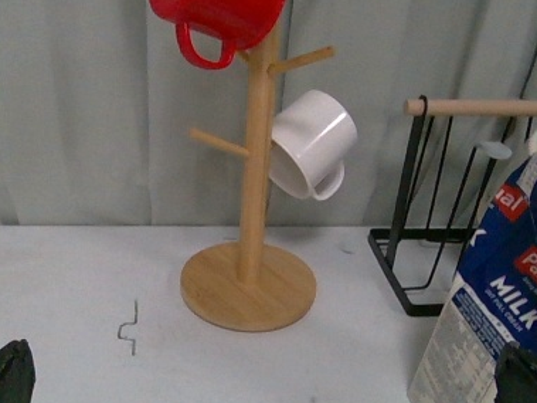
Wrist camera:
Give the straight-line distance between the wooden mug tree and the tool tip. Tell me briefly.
16.1 in, roughly.
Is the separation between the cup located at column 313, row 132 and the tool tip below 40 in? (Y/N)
Y
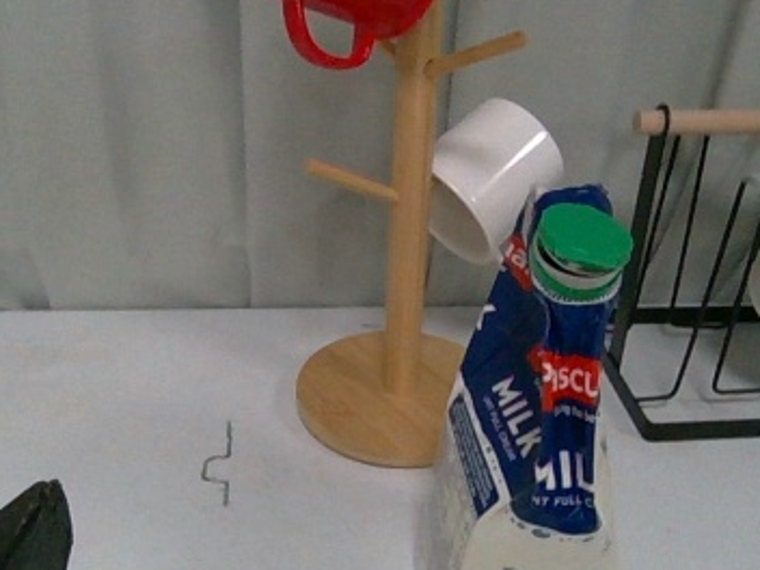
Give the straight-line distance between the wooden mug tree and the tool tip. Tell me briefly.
16.3 in, roughly.
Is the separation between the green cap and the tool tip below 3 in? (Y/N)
N
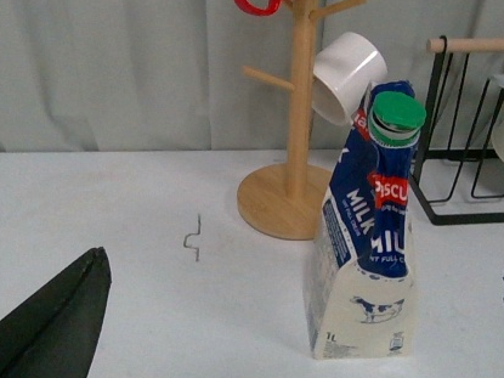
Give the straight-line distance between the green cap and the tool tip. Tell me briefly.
7.2 in, roughly.
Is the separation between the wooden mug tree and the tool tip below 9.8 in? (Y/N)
N
